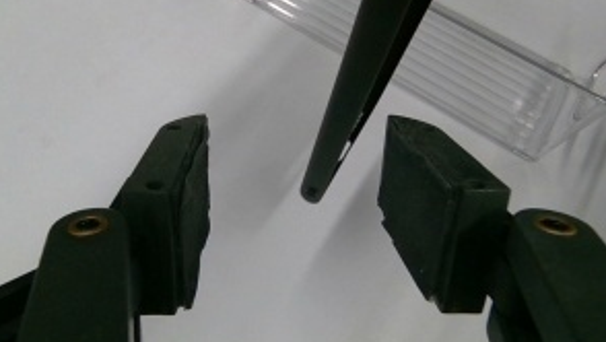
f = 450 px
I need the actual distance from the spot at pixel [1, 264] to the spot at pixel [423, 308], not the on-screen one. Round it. 24 cm
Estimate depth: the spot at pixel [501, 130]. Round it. 32 cm
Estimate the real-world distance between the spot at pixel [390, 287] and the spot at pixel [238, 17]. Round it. 22 cm
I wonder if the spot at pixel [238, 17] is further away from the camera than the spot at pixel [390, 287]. yes
